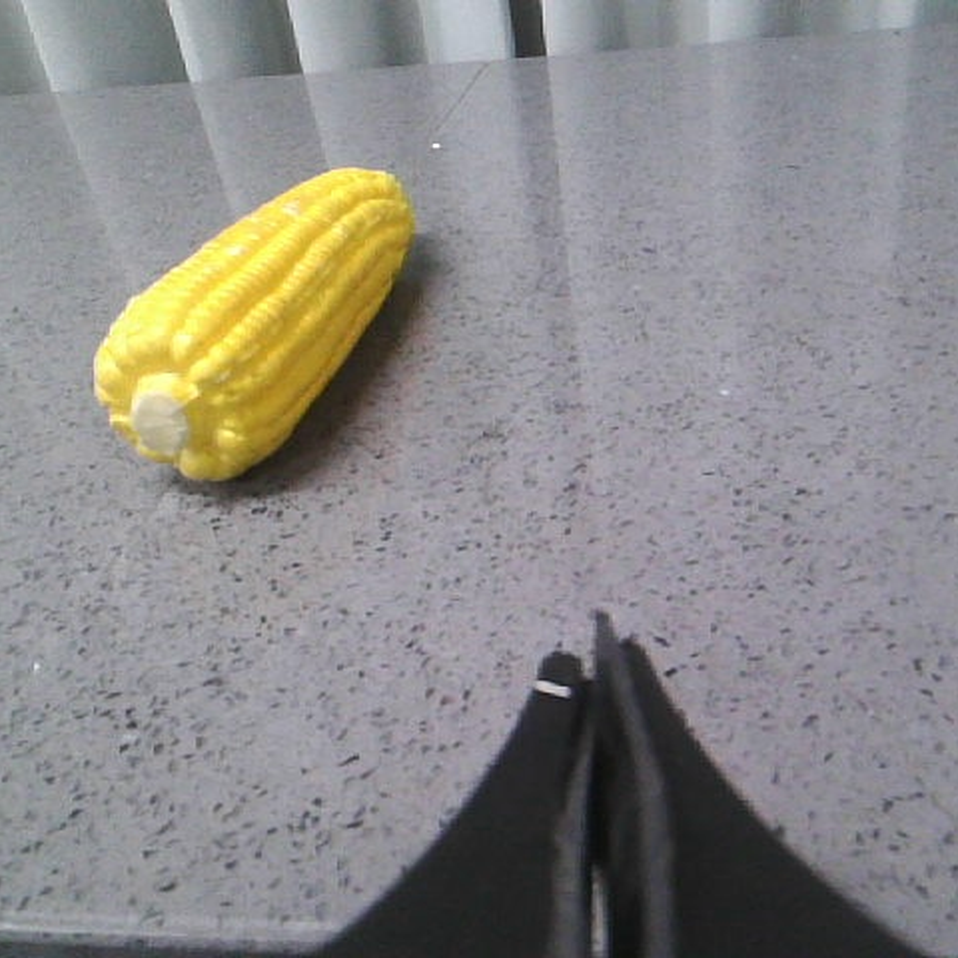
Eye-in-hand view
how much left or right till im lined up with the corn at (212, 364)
Left: 0.09 m.
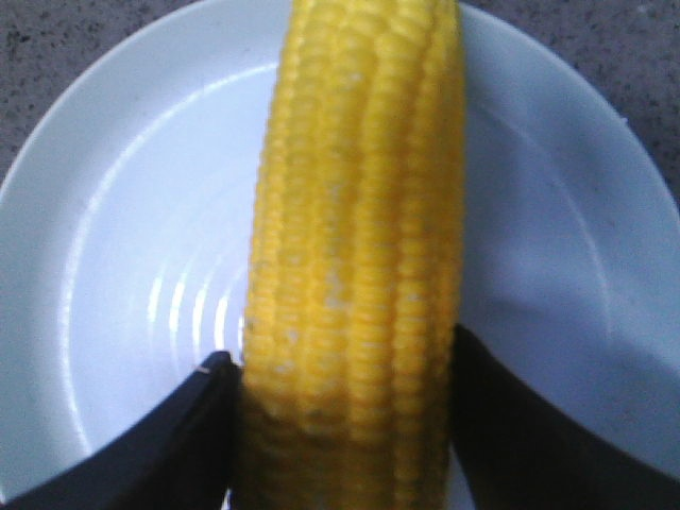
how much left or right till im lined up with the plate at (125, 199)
Left: 0.07 m.
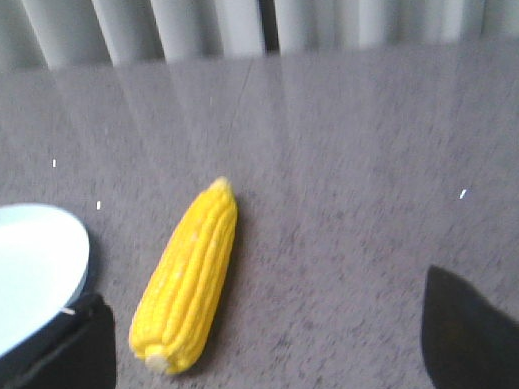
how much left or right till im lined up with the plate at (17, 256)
Left: 0.22 m.
